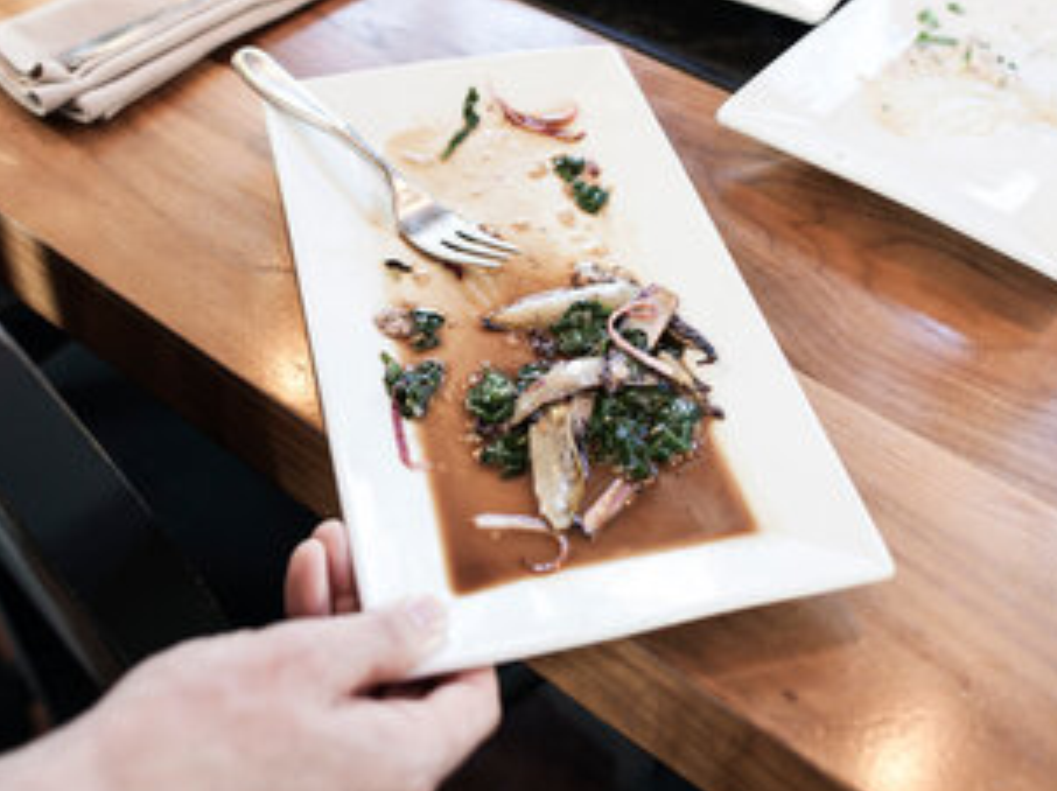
The point at 106,554 is at a depth of 21.6 in.
The rolled napkin at 180,5 is at a depth of 31.5 in.
The metal fork at 407,197 is at a depth of 26.3 in.
